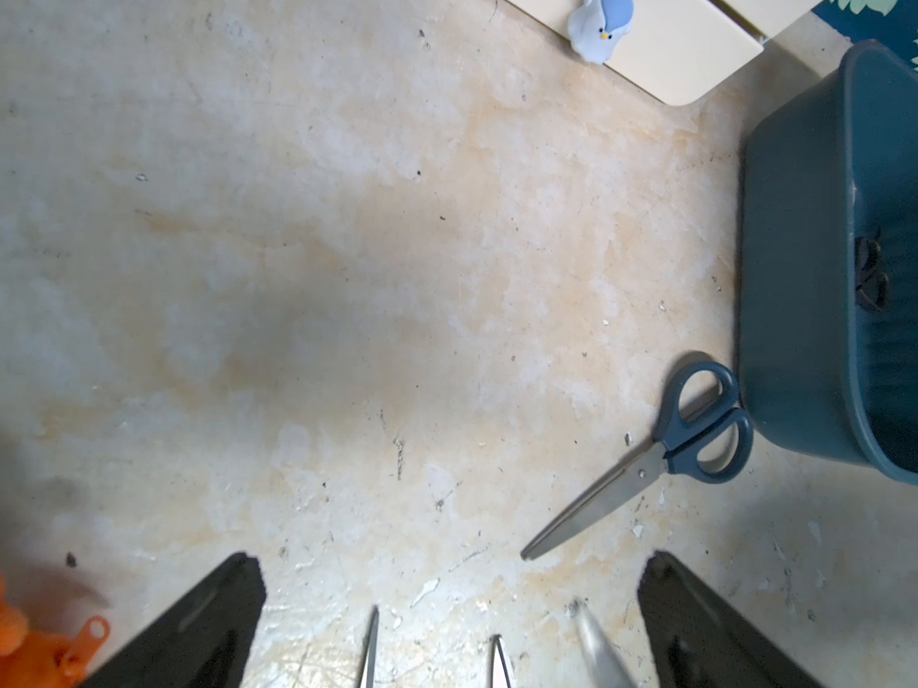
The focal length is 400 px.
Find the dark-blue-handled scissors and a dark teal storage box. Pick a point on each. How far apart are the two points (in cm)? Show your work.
Dark-blue-handled scissors: pixel (678, 443), depth: about 22.4 cm
Dark teal storage box: pixel (830, 346), depth: about 20.9 cm
Difference across the image: about 8.8 cm
Depth difference = 22.4 - 20.9 = 1.5 cm
Straight-line distance = sqrt(difference across the image^2 + depth difference^2) = sqrt(8.8^2 + 1.5^2) = 8.9 cm
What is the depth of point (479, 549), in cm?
18.3
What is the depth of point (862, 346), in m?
0.304
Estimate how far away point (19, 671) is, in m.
0.103
